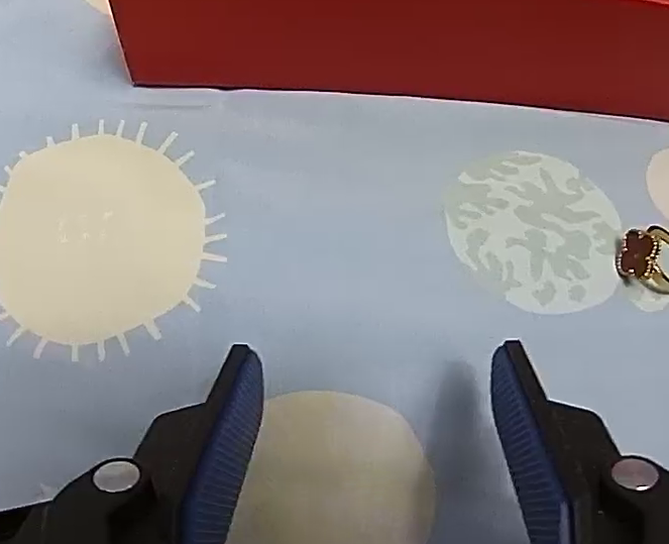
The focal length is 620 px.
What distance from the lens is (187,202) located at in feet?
0.522

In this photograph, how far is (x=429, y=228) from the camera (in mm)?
160

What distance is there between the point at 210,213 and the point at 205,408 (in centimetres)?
6.8

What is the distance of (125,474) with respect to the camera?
0.270 ft

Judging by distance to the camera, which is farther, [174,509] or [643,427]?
[643,427]

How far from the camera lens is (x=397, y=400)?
140mm

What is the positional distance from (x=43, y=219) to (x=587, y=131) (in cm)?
16.1

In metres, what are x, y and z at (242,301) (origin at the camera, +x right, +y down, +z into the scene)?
(-0.022, 0.007, 0.149)

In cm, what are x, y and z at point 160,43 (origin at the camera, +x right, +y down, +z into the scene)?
(-4.8, -6.1, 15.7)

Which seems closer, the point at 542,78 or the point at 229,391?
the point at 229,391

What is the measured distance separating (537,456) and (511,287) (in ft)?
0.228

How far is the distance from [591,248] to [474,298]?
0.038 meters

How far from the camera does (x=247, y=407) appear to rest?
0.115 metres

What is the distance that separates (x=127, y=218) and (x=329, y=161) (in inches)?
2.22

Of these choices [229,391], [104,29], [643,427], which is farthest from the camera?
[104,29]

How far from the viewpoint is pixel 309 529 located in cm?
12.6

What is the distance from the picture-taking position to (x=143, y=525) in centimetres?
7.7

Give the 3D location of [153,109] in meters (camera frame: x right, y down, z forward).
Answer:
(-0.053, -0.046, 0.171)

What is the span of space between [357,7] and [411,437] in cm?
10.4

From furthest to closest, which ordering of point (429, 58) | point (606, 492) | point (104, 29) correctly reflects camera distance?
point (104, 29) → point (429, 58) → point (606, 492)

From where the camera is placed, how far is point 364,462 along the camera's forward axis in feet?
0.438

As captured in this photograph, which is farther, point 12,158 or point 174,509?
point 12,158

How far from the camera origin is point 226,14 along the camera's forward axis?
5.81 inches
